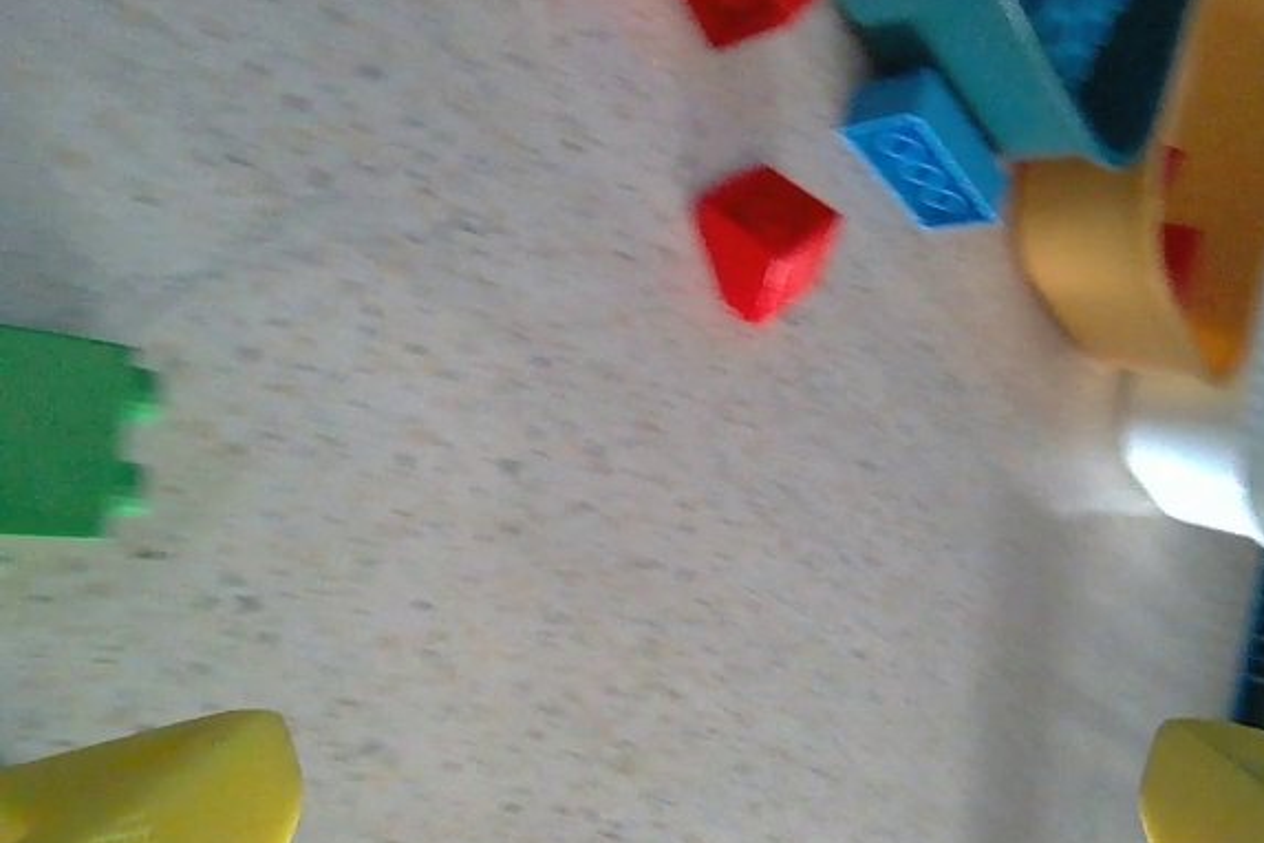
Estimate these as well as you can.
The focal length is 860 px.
Would pulling the green lego @ [71, 391] toward the red lego @ [766, 235] mean dragging it to the right in the image?
Yes
Splitting the image with a vertical line between the red lego @ [766, 235] and the green lego @ [71, 391], is the green lego @ [71, 391] in the right or left part?
Left
Pushing the blue studded plastic brick @ [909, 126] from its right side in the image, would it travel toward the middle or the edge of the photo?
The middle
Pushing the blue studded plastic brick @ [909, 126] rightward: does that bring it nearer the image centre?
No
Suppose you tipped the photo onto its side so its top edge faced right. Which of the blue studded plastic brick @ [909, 126] or the green lego @ [71, 391] would sit nearer the right edge?
The blue studded plastic brick
If you index the photo as a matrix with rows counted from the top, does the green lego @ [71, 391] sit in a later row than the blue studded plastic brick @ [909, 126]?
Yes
